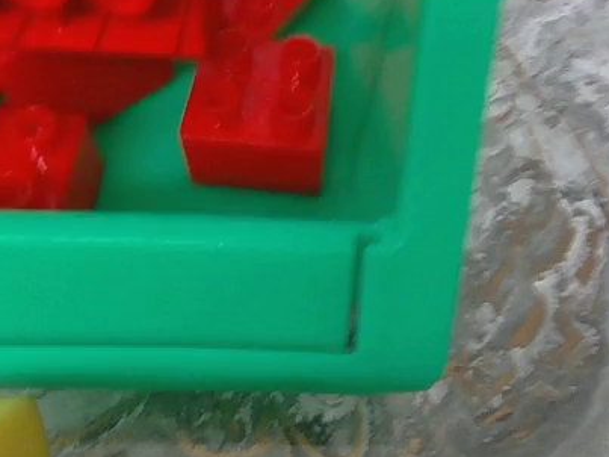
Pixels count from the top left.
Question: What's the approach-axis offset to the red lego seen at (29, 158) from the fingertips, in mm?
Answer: About 41 mm.

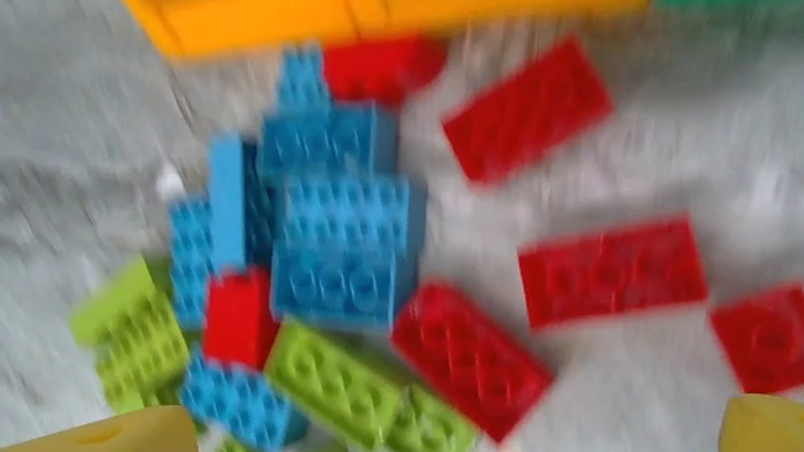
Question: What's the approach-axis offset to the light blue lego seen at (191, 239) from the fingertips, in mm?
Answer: About 185 mm.

